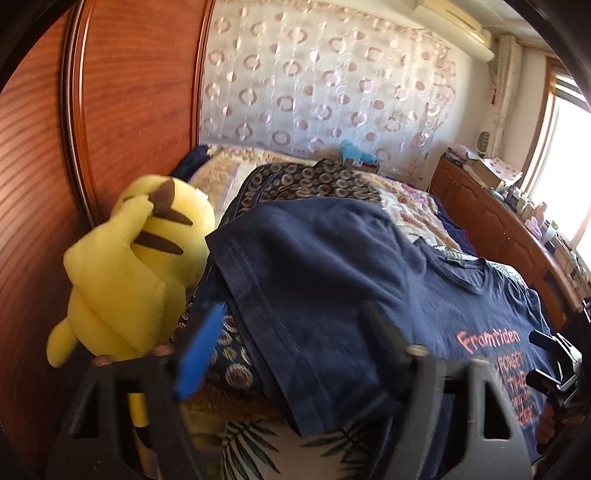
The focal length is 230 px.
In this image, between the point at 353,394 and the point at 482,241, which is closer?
the point at 353,394

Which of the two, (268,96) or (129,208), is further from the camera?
(268,96)

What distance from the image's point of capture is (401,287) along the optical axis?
7.17 inches

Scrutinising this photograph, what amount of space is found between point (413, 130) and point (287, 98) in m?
1.137

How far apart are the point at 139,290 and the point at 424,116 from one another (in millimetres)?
2236

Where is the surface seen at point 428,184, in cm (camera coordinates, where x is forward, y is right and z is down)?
(194.2, 140.5, -65.0)

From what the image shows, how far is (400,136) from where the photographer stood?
5.509ft

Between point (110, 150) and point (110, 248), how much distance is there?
0.374 m

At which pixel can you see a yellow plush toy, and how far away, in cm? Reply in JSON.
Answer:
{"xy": [136, 273], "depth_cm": 25.8}

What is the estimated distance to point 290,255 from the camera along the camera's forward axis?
0.556ft

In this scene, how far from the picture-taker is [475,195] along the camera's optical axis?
1.345 meters

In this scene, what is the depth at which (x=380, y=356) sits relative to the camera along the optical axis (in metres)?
0.077

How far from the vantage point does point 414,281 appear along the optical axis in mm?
258

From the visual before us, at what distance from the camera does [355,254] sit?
186mm

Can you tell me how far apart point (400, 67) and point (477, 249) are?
1.595 meters

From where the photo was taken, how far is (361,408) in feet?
0.363

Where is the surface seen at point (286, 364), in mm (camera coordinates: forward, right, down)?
(120, -2, 67)

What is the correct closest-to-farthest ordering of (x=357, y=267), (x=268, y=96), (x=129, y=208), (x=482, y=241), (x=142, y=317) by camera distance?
(x=357, y=267)
(x=142, y=317)
(x=129, y=208)
(x=482, y=241)
(x=268, y=96)
